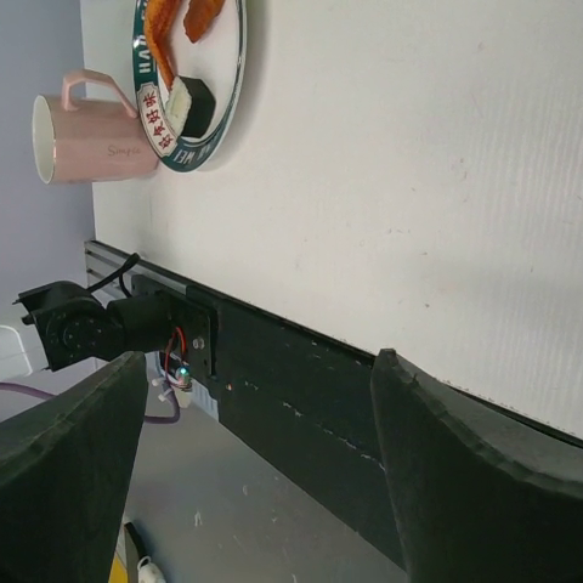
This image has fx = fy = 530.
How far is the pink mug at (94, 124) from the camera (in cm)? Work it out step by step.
Real span ≈ 10.5 cm
Edge pixels: (32, 129), (138, 122)
Span in pixels = √((138 − 32)² + (129 − 122)²) = 106 px
Depth = focal length × real span ÷ span in pixels = 530 × 10.5 ÷ 106 = 52.5 cm
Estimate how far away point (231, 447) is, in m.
0.515
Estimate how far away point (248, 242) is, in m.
0.433
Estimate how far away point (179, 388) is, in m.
0.582
